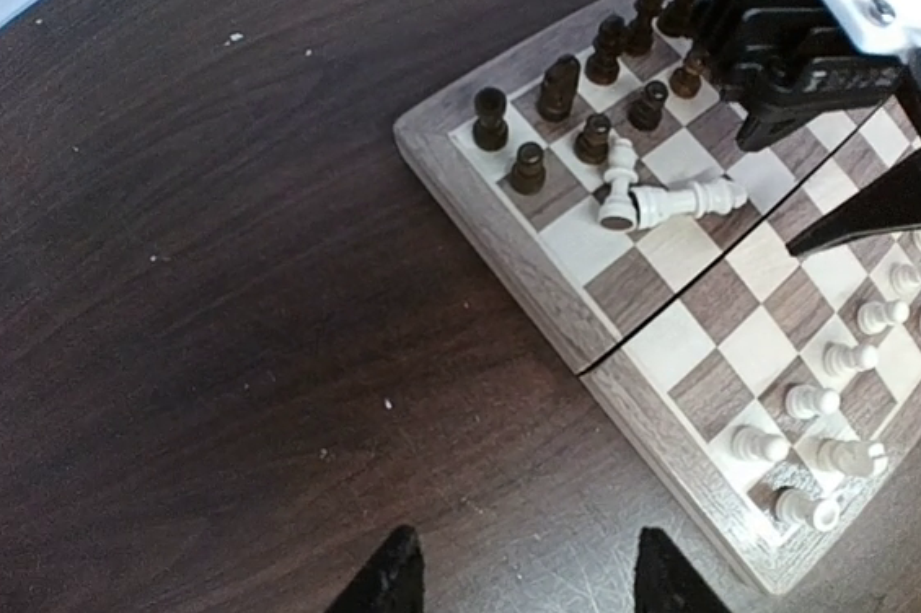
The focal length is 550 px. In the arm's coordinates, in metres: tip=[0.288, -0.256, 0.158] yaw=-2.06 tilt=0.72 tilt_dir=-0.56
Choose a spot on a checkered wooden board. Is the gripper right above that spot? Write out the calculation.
Checkered wooden board: at (747, 331)
Spot straight below the gripper: (509, 482)
Error right in the image ~ 0.104 m
Error up in the image ~ 0.064 m
Image right, in the arm's axes = (cos(yaw), sin(yaw)) = (cos(-2.06), sin(-2.06)) = (-0.470, -0.883)
Image up, in the arm's axes = (-sin(yaw), cos(yaw)) = (0.883, -0.470)
Move = error right * image right + error up * image up = 0.104 * (-0.470, -0.883) + 0.064 * (0.883, -0.470) = (0.008, -0.122) m
New position = tip + move = (0.288, -0.256) + (0.008, -0.122) = (0.296, -0.378) m
Length of the move = sqrt(0.008**2 + (-0.122)**2) = 0.122 m
Lined up (within 0.02 m)? 0.122 >= 0.02, so no
